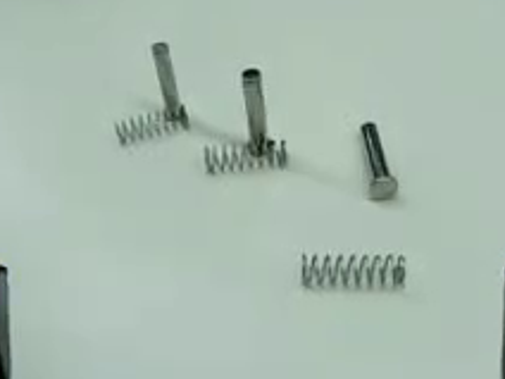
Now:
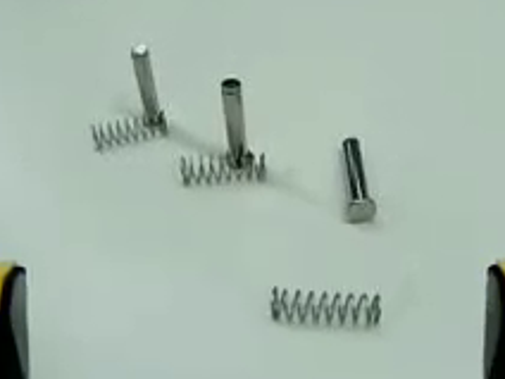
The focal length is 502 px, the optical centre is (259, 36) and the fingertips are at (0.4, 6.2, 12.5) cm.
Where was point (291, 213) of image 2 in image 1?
[313, 195]
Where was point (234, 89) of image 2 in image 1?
[254, 79]
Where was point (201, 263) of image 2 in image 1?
[227, 245]
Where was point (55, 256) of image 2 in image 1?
[80, 247]
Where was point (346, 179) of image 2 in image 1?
[366, 161]
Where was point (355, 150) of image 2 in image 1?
[373, 134]
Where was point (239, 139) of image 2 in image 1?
[260, 127]
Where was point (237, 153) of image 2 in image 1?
[258, 141]
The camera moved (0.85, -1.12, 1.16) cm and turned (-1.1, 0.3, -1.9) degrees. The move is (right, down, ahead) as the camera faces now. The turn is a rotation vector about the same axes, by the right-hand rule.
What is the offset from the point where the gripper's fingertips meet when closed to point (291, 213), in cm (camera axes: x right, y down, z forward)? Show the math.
In image 1: (313, 195)
Lens distortion: small
With the camera's turn undone = (313, 195) rotated by (1.1, -0.3, 1.9) degrees = (305, 186)
Parallax in y = 186 - 213 = -27 px
Pixels from centre = 186 - 36 = 150 px
Depth = (focal length * move down - pixels from centre * move ahead) / parallax = (502 * (-1.12) - 150 * 1.16) / (-27) = (-562.24 - 174) / (-27) = -736.24 / (-27) = 27.3 cm
Right of the camera ≈ 1.9 cm
Down from the camera ≈ 10.1 cm
From the fingertips = (right, down, depth) - fingertips = (1.9, 10.1, 27.3) - (0.4, 6.2, 12.5) = (1.5, 3.9, 14.8) cm
Would closing now pinch that exact spot? no
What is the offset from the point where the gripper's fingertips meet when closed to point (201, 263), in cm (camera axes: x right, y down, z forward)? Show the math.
In image 1: (227, 245)
Lens distortion: too large to triangulate
Estimated depth ≈ 24.0 cm
Right of the camera ≈ -3.0 cm
Down from the camera ≈ 11.8 cm
From the fingertips = (right, down, depth) - fingertips = (-3.0, 11.8, 24.0) - (0.4, 6.2, 12.5) = (-3.4, 5.6, 11.5) cm
Would closing now pinch that exact spot? no
